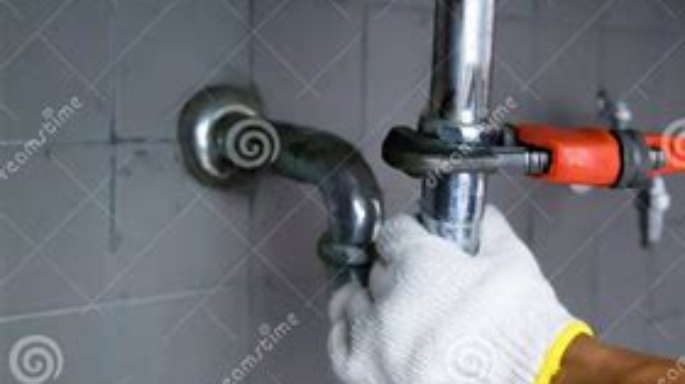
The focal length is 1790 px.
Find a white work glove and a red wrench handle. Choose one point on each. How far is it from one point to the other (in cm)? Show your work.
White work glove: pixel (453, 328), depth ≈ 108.9 cm
Red wrench handle: pixel (617, 155), depth ≈ 114.1 cm
Offset in the image plane ≈ 14.8 cm
Depth offset = 114.1 - 108.9 = 5.2 cm
Total distance = sqrt(offset in the image plane^2 + depth offset^2) = sqrt(14.8^2 + 5.2^2) = 15.7 cm
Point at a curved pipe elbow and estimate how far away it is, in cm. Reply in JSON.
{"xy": [336, 194], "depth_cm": 115.1}
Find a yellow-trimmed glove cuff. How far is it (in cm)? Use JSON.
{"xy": [549, 375], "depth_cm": 109.9}
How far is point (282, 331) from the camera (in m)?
1.286
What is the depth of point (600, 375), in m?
1.088
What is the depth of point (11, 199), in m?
1.103
